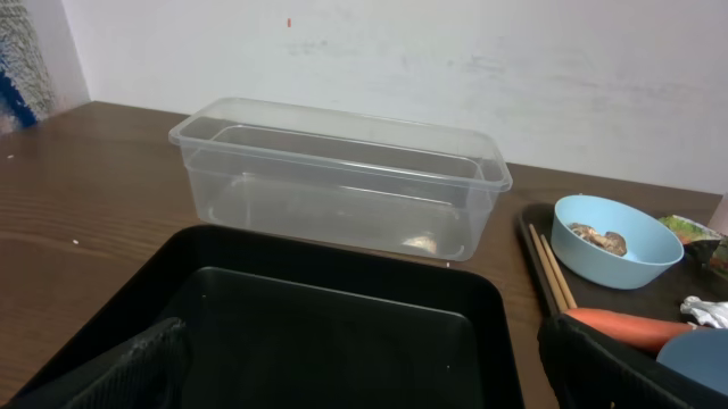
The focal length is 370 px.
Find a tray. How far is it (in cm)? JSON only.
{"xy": [330, 327], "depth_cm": 29.0}
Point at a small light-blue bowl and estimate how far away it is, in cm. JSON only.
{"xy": [622, 273], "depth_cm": 34.3}
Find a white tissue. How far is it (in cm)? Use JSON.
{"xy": [709, 312], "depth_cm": 32.3}
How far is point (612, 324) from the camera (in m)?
0.294
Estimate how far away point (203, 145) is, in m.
0.328
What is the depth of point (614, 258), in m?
0.334
